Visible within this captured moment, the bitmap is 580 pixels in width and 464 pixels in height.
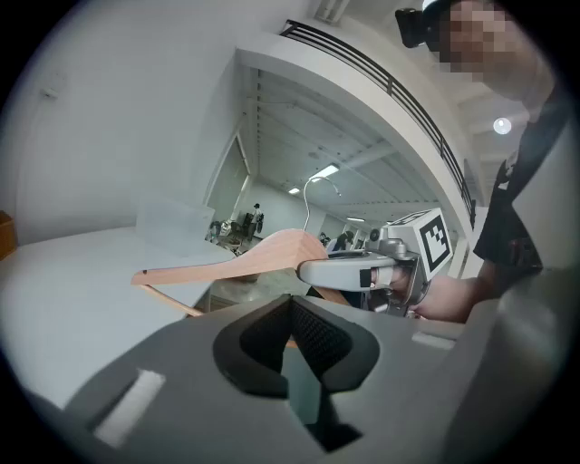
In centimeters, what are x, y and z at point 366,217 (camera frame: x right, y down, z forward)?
(301.3, -47.6, 491.1)

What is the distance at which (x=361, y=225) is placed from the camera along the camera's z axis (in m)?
5.16

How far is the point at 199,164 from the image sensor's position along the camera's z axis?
4.368 feet

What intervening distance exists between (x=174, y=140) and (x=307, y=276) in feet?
4.32

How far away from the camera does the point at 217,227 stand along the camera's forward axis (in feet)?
10.58

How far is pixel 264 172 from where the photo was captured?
16.749ft

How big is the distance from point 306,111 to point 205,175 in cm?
168.6

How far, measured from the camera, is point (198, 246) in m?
0.68

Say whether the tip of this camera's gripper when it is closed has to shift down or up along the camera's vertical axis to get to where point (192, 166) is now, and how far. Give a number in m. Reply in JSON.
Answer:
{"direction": "up", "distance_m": 0.729}

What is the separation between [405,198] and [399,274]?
3741mm

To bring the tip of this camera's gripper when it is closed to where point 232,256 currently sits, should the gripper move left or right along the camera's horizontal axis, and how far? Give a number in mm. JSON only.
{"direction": "left", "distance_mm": 374}

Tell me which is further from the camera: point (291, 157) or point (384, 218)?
point (384, 218)

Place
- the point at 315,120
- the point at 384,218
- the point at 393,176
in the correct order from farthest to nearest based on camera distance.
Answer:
the point at 384,218 → the point at 393,176 → the point at 315,120

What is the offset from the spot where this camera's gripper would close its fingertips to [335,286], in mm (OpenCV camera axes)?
(43, 8, 28)

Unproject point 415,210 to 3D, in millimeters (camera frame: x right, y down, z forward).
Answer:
(3397, -524, 2894)

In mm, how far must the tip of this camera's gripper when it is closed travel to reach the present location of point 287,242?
66

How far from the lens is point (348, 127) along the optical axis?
62.60 inches

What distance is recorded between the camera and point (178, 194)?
115.0 cm

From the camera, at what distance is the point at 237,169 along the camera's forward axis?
11.517 ft

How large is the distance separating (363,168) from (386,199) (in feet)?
4.82

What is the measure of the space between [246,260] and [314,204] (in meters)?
5.28

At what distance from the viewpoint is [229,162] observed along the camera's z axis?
8.746ft

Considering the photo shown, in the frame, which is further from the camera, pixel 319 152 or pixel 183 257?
pixel 319 152

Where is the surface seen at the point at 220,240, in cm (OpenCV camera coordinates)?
(-175.1, 26.8, 327.1)

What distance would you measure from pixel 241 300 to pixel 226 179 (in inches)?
102.34

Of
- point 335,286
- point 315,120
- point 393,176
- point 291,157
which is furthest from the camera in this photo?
point 291,157
